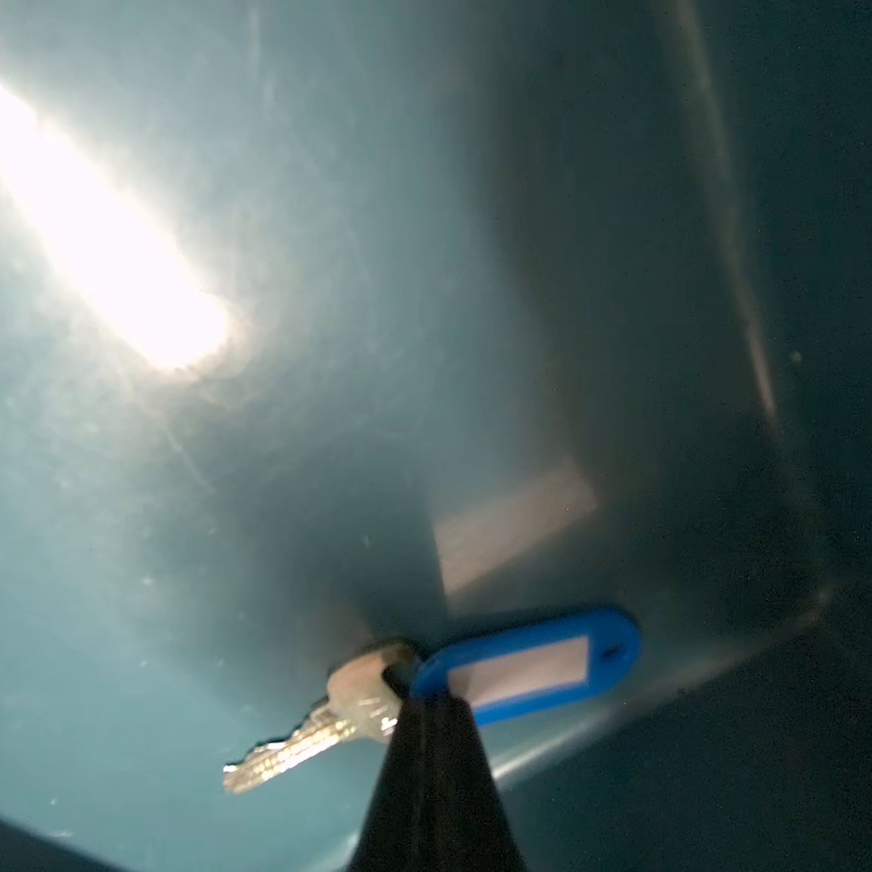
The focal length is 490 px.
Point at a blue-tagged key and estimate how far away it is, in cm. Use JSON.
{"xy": [536, 667], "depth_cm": 9.6}
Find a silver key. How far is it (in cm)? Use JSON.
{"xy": [357, 713], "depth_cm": 9.7}
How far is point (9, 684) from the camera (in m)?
0.086
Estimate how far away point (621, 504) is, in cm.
9.0
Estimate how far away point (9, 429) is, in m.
0.068
